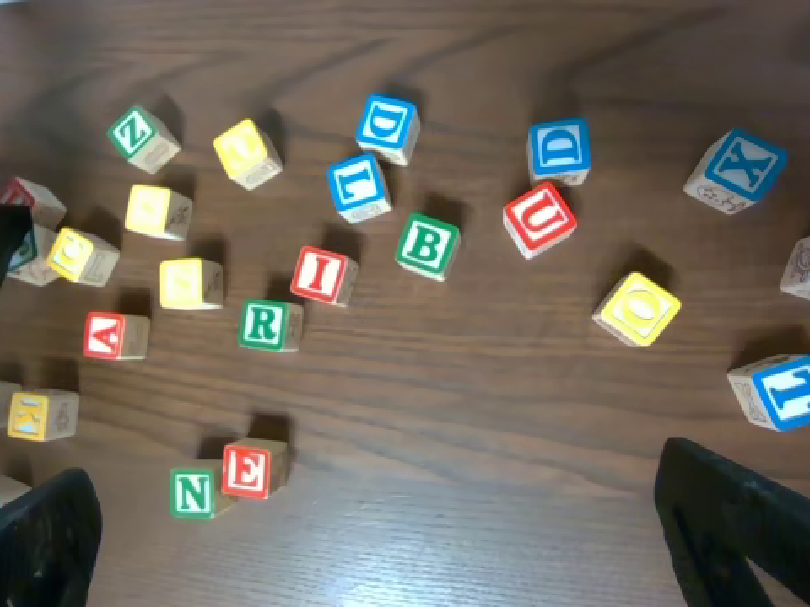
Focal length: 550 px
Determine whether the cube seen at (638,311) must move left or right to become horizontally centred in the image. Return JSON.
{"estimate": "left"}
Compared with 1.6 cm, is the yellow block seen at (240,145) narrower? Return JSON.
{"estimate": false}
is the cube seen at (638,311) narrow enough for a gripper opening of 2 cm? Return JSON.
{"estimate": false}
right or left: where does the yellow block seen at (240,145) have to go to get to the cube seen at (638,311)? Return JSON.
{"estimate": "right"}
